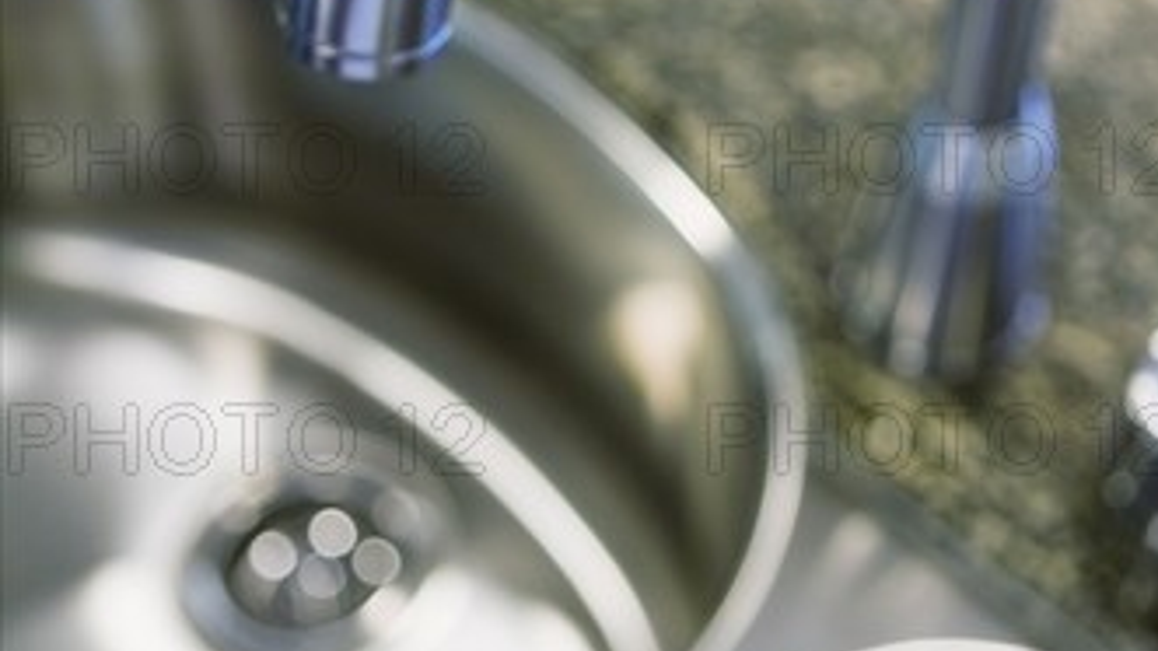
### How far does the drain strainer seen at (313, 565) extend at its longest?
10.3 centimeters.

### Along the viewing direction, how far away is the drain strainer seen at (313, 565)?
127.0 centimeters.

